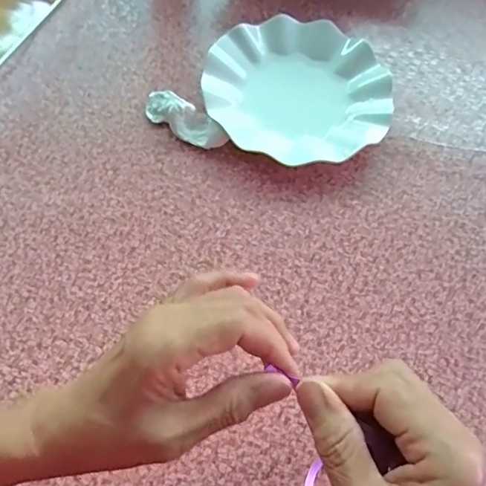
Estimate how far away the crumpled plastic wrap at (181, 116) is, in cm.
43.3
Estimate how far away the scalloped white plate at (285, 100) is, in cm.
45.8
